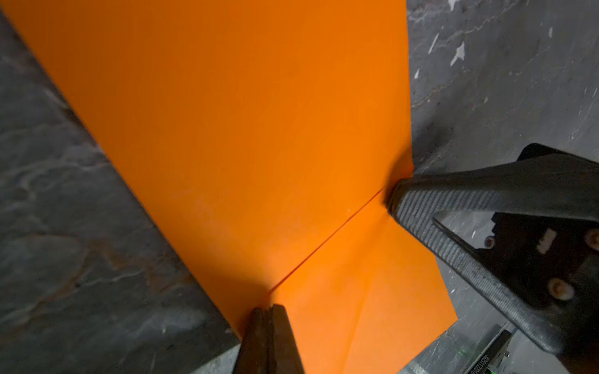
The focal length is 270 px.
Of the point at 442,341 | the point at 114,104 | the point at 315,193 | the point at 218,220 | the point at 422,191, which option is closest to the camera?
the point at 114,104

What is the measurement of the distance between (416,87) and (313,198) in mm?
61

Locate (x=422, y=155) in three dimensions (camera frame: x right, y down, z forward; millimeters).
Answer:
(56, -14, 132)

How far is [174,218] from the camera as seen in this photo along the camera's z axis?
64 millimetres

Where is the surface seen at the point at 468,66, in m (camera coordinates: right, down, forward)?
(0.077, -0.052, 0.133)

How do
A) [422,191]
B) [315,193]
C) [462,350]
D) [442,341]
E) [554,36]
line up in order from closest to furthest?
[315,193], [422,191], [554,36], [442,341], [462,350]

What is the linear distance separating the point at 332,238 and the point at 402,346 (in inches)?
4.97

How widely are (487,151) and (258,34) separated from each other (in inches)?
6.84

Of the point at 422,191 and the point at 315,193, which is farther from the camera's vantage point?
the point at 422,191

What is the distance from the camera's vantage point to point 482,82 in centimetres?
14.7

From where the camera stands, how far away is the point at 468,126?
154 mm

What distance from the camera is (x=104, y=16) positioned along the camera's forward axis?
4.3 centimetres

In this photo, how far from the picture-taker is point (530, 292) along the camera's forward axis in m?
0.122

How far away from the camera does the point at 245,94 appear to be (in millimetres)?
65

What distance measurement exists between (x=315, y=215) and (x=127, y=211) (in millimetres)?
59

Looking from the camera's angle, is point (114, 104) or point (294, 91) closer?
point (114, 104)

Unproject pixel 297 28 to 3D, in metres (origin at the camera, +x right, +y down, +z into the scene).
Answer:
(-0.001, -0.039, 0.068)

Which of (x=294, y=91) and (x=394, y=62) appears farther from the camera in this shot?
(x=394, y=62)

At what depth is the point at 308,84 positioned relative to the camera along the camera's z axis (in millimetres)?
77

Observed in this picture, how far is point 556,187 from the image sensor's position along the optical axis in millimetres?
106

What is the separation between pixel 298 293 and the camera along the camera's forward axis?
0.105 m

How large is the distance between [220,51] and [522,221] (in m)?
0.143

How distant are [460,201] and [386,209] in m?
0.027
